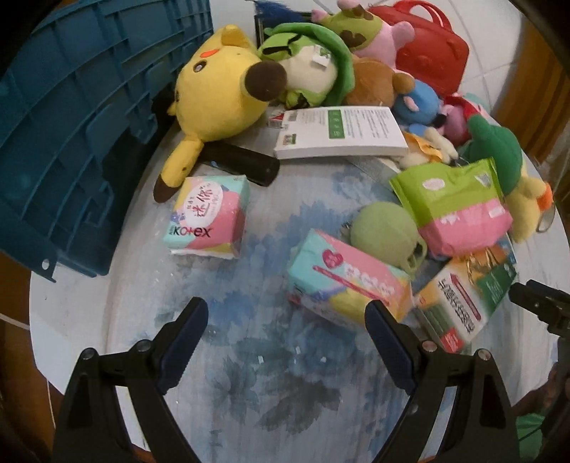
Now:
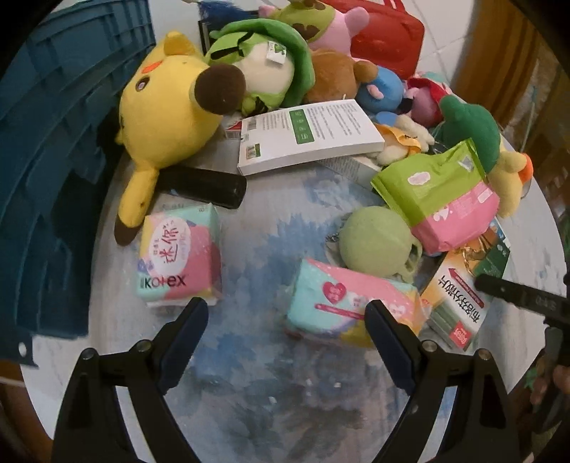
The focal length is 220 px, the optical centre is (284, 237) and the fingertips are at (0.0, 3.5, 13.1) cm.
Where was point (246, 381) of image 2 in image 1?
[241, 337]
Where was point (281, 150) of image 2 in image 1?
[315, 142]
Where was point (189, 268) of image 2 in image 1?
[215, 223]
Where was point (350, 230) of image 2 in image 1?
[361, 219]
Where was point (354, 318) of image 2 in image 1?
[345, 285]
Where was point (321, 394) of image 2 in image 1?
[306, 364]
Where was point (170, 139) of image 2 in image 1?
[218, 117]
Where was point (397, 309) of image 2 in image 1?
[385, 288]
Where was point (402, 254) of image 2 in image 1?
[406, 249]
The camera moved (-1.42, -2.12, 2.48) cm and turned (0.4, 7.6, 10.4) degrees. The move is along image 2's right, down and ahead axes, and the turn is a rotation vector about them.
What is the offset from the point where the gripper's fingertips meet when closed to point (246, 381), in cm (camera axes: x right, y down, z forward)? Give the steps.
Match in image 1: (241, 337)
Lens distortion: too large to triangulate
Depth ≈ 16.0 cm
Right of the camera ≈ -3.3 cm
Down from the camera ≈ 12.6 cm
From the fingertips = (right, down, depth) − fingertips = (-3.3, 12.6, 16.0) − (0.0, 3.5, 13.1) = (-3.3, 9.1, 2.9) cm
If I closed now, would that point be between the fingertips? no
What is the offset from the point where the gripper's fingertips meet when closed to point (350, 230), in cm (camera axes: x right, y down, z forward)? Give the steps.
Match in image 1: (361, 219)
Lens distortion: too large to triangulate
Depth ≈ 18.5 cm
Right of the camera ≈ 5.7 cm
Down from the camera ≈ -0.6 cm
From the fingertips = (right, down, depth) − fingertips = (5.7, -0.6, 18.5) − (0.0, 3.5, 13.1) = (5.7, -4.1, 5.4) cm
If I closed now, would that point be between the fingertips? no
